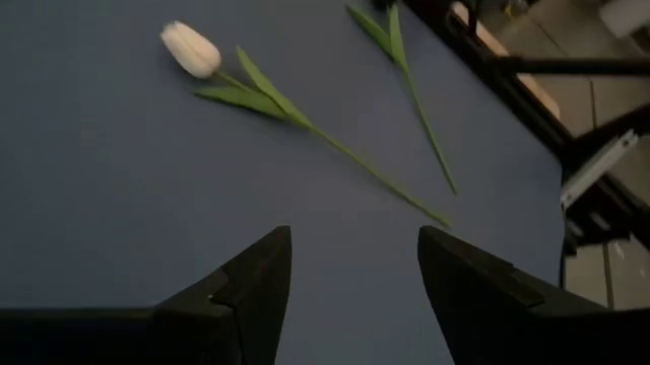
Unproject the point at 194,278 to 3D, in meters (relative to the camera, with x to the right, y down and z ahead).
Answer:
(-0.088, 0.062, 0.218)

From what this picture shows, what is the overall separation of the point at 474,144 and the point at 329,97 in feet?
0.774

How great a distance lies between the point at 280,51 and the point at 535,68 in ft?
1.395

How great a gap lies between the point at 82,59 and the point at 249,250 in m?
0.249

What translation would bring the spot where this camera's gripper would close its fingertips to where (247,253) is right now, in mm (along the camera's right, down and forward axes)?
(-30, -2, -28)

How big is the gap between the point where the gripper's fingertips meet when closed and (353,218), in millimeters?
196

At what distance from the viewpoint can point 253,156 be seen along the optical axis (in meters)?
0.278

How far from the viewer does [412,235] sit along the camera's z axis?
333mm

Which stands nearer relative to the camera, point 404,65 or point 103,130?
point 103,130

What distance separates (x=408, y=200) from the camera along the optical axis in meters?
0.350

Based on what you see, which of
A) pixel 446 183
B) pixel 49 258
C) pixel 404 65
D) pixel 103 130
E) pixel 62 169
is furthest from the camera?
pixel 404 65

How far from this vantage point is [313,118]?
33.1 cm

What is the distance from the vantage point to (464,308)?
77 mm

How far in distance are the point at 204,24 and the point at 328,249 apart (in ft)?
0.790

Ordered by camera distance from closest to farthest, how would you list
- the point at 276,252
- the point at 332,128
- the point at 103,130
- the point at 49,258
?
the point at 276,252 → the point at 49,258 → the point at 103,130 → the point at 332,128

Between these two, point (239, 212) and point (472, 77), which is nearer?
point (239, 212)

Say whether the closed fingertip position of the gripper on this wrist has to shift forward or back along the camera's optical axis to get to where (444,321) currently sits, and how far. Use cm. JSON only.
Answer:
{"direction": "back", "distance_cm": 2.2}

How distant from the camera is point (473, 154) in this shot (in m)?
0.452

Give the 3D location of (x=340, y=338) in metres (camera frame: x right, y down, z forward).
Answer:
(0.010, 0.117, 0.251)

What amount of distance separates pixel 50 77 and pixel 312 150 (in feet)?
0.662

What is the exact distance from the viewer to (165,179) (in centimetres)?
23.4

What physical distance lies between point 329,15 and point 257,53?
0.141 metres

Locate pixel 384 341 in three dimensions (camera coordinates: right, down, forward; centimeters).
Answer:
(4.7, 12.8, 26.8)

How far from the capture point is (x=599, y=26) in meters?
4.376

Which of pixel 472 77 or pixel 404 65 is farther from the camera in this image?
pixel 472 77

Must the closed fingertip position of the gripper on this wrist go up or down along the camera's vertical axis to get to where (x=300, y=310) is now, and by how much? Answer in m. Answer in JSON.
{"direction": "down", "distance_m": 0.074}

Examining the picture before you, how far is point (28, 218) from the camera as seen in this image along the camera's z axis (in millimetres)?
187
